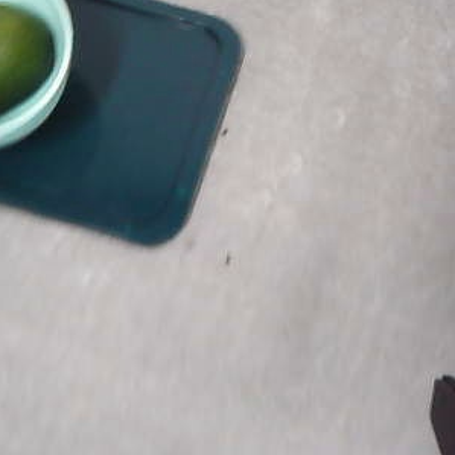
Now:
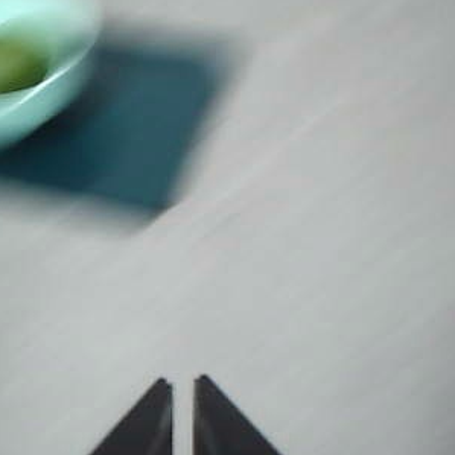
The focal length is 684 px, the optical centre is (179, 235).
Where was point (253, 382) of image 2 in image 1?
[272, 433]
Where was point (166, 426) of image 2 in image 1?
on the gripper
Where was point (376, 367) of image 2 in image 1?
[393, 421]
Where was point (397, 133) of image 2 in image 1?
[437, 138]
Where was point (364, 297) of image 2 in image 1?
[386, 342]
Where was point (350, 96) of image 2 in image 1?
[389, 84]
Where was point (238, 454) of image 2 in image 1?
on the gripper
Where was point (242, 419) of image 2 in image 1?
on the gripper
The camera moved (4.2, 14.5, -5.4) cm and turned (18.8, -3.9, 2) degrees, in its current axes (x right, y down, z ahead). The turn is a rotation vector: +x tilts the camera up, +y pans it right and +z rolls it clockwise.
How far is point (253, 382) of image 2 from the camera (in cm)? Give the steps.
In image 1: (272, 433)
Lens distortion: small
With the camera's turn undone = (272, 433) rotated by (-18.8, 3.9, -2) degrees = (353, 713)
Shift in y = 713 - 382 = 331 px
Pixels from centre = 713 - 235 = 478 px
Depth = (focal length * move down - pixels from centre * move ahead) / shift = (684 * 14.5 - 478 * (-5.4)) / 331 = (9918 - (-2581.2)) / 331 = 12499.2 / 331 = 37.8 cm
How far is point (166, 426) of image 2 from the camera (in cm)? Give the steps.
In image 1: it moves with the camera, so can't triangulate
Depth ~ 10.3 cm
